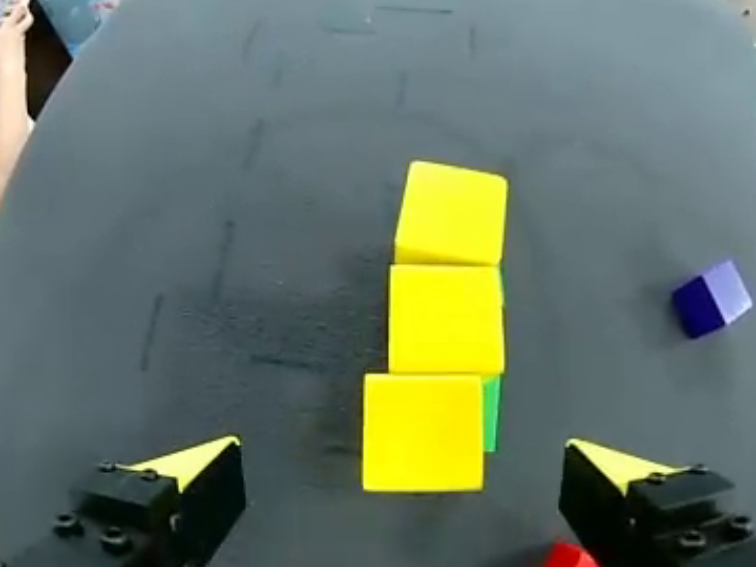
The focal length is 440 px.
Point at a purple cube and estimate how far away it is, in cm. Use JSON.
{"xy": [708, 301], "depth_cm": 18.8}
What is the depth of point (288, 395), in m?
0.20
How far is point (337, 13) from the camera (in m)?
0.29
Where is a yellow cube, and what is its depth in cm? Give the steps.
Pixel: (418, 421)
Endpoints: (364, 433), (481, 433)
Span in pixels = 481 - 364 = 117 px
True span ≈ 3.0 cm
Depth = focal length * true span / span in pixels = 440 * 3.0 / 117 = 11.3 cm
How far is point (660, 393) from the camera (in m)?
0.20
